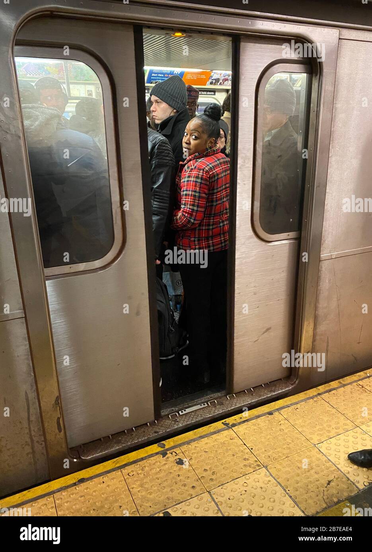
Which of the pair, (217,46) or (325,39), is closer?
(325,39)

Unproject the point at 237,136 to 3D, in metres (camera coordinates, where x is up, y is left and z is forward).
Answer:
(0.82, -0.30, 2.32)

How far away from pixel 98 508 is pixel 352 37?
10.1 ft

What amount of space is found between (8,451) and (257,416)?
1591mm

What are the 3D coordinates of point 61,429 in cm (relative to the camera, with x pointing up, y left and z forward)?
(-86, 69, 219)

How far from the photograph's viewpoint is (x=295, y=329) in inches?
115

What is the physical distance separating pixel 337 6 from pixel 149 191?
1.55 m

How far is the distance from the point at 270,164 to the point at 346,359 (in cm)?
172

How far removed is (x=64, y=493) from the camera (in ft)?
7.11

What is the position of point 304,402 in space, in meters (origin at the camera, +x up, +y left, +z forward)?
(-0.93, -0.87, 2.89)

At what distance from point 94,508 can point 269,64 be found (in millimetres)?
2642

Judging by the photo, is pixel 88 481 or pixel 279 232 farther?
pixel 279 232

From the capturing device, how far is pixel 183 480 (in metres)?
2.25

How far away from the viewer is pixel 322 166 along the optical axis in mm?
2531

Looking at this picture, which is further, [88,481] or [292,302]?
[292,302]

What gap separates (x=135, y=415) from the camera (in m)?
2.54

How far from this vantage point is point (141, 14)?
5.97 ft

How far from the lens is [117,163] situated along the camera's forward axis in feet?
6.65

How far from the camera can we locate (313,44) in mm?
2291

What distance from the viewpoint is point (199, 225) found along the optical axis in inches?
109

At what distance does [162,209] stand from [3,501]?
1932mm
